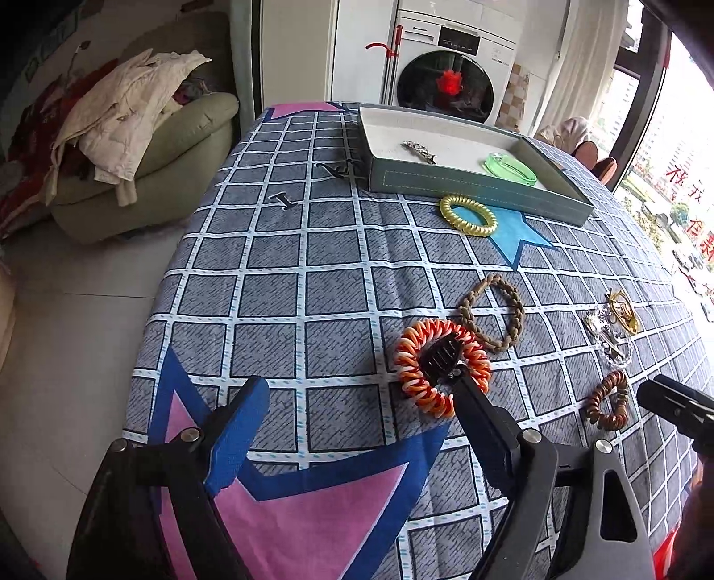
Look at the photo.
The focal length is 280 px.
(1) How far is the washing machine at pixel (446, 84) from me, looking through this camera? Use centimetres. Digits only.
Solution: 95.1
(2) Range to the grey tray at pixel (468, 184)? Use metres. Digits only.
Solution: 0.229
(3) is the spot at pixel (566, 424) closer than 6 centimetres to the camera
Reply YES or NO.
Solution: NO
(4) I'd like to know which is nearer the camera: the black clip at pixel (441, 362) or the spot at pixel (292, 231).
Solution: black clip at pixel (441, 362)
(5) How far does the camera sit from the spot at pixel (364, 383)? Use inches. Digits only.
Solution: 5.5
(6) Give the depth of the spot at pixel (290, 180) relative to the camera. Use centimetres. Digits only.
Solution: 24.7
